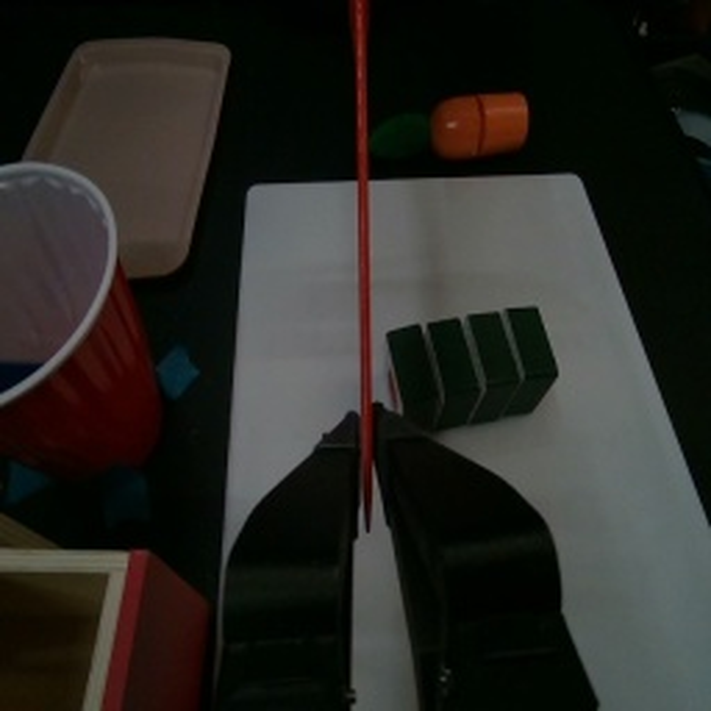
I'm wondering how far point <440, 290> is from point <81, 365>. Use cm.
20.6 centimetres.
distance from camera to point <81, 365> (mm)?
159 millimetres.
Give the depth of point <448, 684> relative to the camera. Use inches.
2.8 inches.
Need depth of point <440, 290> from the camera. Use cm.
28.6 centimetres.
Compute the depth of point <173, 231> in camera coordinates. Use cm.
30.0 centimetres.
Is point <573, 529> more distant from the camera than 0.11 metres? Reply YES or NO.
YES.
